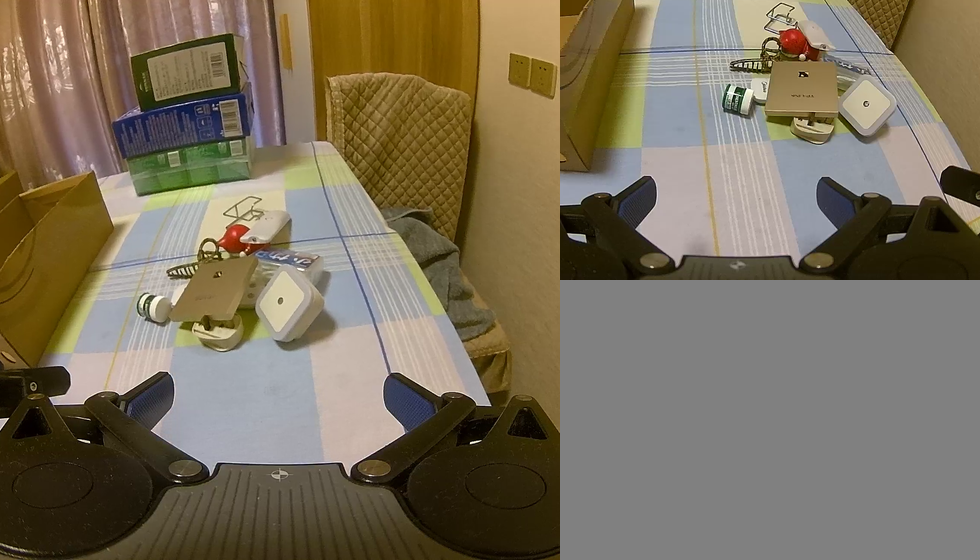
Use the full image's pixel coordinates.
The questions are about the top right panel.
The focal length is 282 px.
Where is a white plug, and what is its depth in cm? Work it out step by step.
Position in the image: (813, 129)
Edges: (790, 127), (831, 135)
Size in the image = √((831 - 790)² + (135 - 127)²) = 42 px
Physical size ≈ 4.9 cm
Depth = focal length × physical size / size in the image = 282 × 4.9 / 42 = 32.9 cm
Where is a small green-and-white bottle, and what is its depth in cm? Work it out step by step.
Position in the image: (738, 98)
Edges: (722, 96), (753, 103)
Size in the image = √((753 - 722)² + (103 - 96)²) = 32 px
Physical size ≈ 3.7 cm
Depth = focal length × physical size / size in the image = 282 × 3.7 / 32 = 32.6 cm
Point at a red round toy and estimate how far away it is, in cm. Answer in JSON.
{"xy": [795, 41], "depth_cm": 41.1}
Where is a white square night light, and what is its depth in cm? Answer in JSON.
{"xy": [867, 103], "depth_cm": 33.1}
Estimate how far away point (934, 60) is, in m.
0.843
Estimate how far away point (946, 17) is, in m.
0.750
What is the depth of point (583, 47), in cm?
24.5
